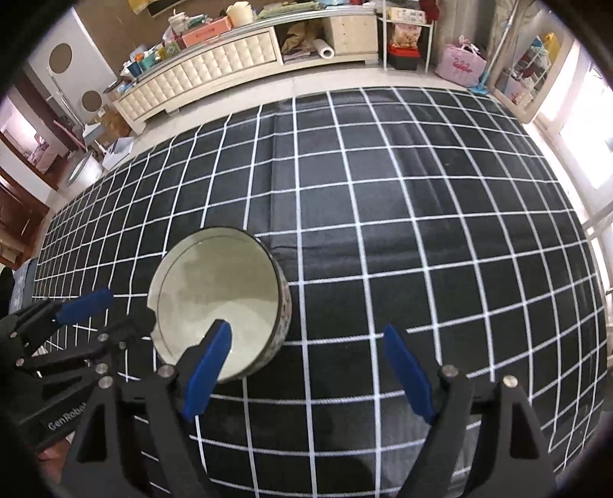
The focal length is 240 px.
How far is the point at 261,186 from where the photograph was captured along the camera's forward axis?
0.720 ft

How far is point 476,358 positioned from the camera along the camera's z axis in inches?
5.23

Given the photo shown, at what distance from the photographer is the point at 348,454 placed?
0.125 metres

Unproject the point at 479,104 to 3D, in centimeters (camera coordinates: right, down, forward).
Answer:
(27.1, -24.6, 22.8)

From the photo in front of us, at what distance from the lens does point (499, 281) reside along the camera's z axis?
0.148 meters

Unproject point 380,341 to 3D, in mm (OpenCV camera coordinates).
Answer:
(52, 57, 153)

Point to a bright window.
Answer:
[586, 161]

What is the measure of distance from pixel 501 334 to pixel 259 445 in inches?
8.30

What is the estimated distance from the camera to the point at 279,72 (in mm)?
1082

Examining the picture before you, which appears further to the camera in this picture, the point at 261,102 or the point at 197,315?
the point at 261,102

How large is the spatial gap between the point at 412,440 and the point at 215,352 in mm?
152

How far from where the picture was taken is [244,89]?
1066mm

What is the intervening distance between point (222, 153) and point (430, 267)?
257mm

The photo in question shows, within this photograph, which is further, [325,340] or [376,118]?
[376,118]

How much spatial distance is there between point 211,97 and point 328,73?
71.8 cm

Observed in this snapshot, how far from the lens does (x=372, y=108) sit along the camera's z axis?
0.242 m

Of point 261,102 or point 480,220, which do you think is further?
point 261,102

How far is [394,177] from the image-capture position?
19.9 cm
